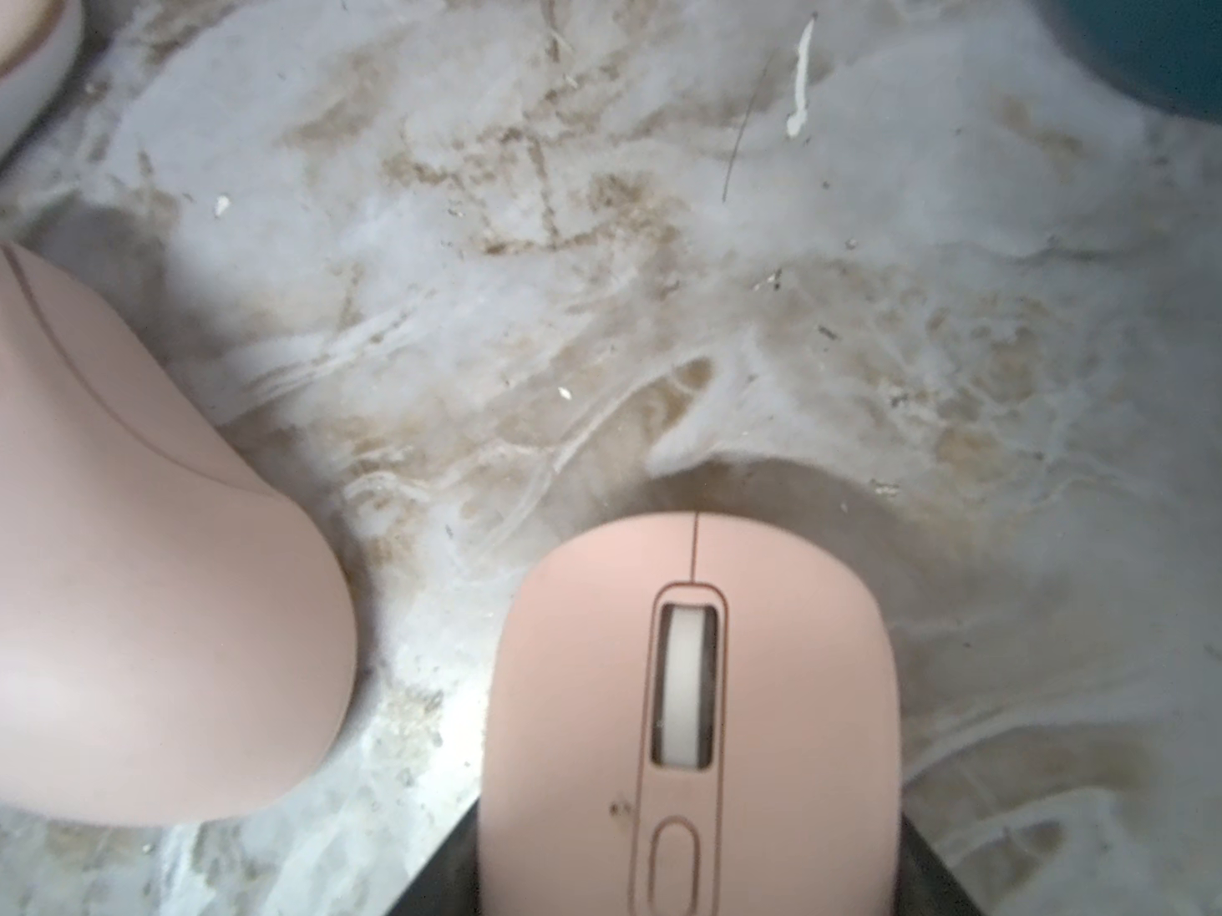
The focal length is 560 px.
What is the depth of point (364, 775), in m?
0.107
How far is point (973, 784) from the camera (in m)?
0.096
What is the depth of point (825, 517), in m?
0.097
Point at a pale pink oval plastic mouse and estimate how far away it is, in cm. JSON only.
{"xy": [124, 617], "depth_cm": 8.1}
